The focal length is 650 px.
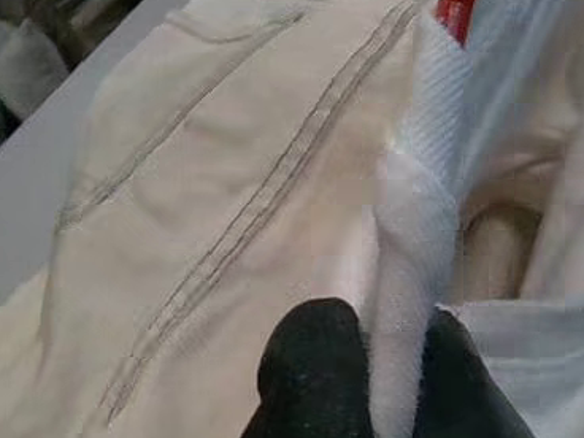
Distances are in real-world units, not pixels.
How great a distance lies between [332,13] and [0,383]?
219 mm

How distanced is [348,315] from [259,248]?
166 mm

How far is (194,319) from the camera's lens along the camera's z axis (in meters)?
0.230

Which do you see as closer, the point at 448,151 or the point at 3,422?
the point at 448,151

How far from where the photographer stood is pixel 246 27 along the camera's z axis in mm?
365

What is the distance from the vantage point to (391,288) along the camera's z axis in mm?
71

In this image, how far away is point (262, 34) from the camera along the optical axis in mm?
319

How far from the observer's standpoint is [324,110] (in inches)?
10.13

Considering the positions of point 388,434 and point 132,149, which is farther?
point 132,149

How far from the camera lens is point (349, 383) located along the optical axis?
68mm

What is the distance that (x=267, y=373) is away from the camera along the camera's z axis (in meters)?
0.077

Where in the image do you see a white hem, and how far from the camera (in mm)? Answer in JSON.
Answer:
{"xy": [414, 218], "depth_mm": 71}

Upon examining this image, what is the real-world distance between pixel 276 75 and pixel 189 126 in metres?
0.045

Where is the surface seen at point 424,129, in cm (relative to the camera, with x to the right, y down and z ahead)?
(1.5, -1.0, 7.3)

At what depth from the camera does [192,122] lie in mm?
287

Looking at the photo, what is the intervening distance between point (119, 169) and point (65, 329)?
0.079 m

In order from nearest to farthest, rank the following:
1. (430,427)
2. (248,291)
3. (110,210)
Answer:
(430,427) < (248,291) < (110,210)

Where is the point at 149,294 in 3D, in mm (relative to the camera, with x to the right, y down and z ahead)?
(-54, 29, 243)
